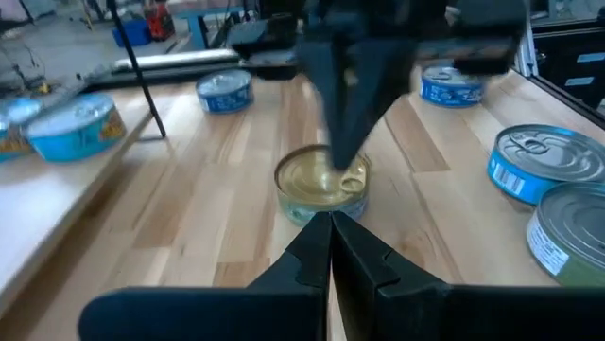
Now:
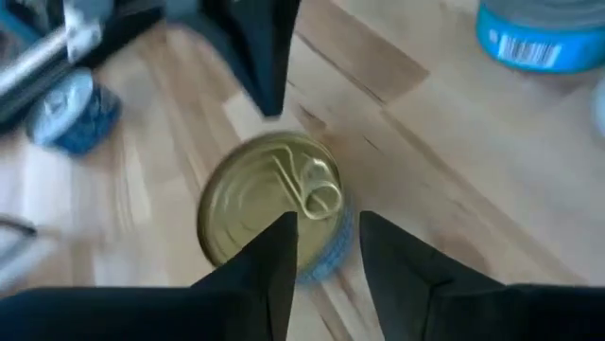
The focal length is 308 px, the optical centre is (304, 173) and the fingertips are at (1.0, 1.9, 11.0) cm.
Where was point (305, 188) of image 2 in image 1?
[347, 176]
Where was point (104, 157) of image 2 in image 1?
[228, 121]
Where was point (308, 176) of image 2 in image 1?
[350, 173]
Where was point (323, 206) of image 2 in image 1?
[353, 186]
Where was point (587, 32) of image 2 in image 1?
[541, 179]
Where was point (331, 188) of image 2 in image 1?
[361, 182]
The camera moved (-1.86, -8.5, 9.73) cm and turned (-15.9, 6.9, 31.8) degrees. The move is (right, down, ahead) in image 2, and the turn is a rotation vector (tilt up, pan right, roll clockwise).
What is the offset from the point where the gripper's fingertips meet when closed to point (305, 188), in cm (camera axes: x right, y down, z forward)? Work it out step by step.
Match in image 1: (347, 176)
Lens distortion: small
With the camera's turn undone = (347, 176) rotated by (15.9, -6.9, -31.8) degrees = (283, 79)
Disparity in y = 79 - 188 = -109 px
Pixels from centre = 79 - 173 = -94 px
Depth = (focal length × move down - pixels from centre × move ahead) / disparity = (308 × (-8.5) - (-94) × 9.73) / (-109) = (-2618 - (-914.62)) / (-109) = -1703.38 / (-109) = 15.6 cm
Right of the camera = (x - centre x) × depth / focal length = (305 - 304) × 15.6 / 308 = 0.1 cm
Down from the camera = (y - centre y) × depth / focal length = (188 - 173) × 15.6 / 308 = 0.8 cm
Offset = (right, down, depth) - fingertips = (0.1, 0.8, 15.6) - (1.0, 1.9, 11.0) = (-0.9, -1.1, 4.6) cm
Between the fingers? no
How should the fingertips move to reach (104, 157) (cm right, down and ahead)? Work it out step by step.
Match in image 1: (228, 121)
Lens distortion: small
With the camera's turn undone = (228, 121) rotated by (15.9, -6.9, -31.8) degrees = (139, 93)
Disparity in y = 93 - 157 = -64 px
Pixels from centre = 93 - 173 = -80 px
Depth = (focal length × move down - pixels from centre × move ahead) / disparity = (308 × (-8.5) - (-80) × 9.73) / (-64) = (-2618 - (-778.4)) / (-64) = -1839.6 / (-64) = 28.7 cm
Right of the camera ≈ -18.8 cm
Down from the camera ≈ -1.5 cm
Offset = (right, down, depth) - fingertips = (-18.8, -1.5, 28.7) - (1.0, 1.9, 11.0) = (-19.8, -3.4, 17.7) cm
Between the fingers? no
